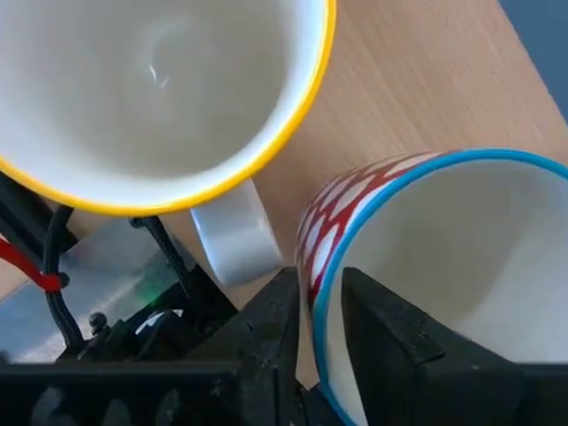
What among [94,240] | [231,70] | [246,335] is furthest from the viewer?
[94,240]

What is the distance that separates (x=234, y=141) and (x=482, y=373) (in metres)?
0.16

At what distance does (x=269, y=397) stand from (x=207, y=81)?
16.4cm

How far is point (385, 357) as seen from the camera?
7.0 cm

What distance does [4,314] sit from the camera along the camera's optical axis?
21.5 centimetres

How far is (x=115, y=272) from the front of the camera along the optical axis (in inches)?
8.62

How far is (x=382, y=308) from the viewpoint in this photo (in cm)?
7.8

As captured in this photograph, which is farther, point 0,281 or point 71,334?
point 0,281

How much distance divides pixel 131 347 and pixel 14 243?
117 mm

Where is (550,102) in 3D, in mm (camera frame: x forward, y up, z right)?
(195, 57, 137)

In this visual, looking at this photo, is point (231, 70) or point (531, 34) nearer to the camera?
point (231, 70)

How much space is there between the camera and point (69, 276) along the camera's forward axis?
21.7 centimetres

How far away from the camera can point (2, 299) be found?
0.765 ft

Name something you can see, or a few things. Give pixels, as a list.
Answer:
- yellow-rimmed mug [117, 96]
- red-patterned mug [460, 272]

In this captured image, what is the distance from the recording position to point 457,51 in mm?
187

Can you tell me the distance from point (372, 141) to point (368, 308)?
5.09 inches

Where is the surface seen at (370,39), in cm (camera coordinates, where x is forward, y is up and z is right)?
(18.4, 8.3, 4.2)

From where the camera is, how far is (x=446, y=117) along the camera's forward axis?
0.19m
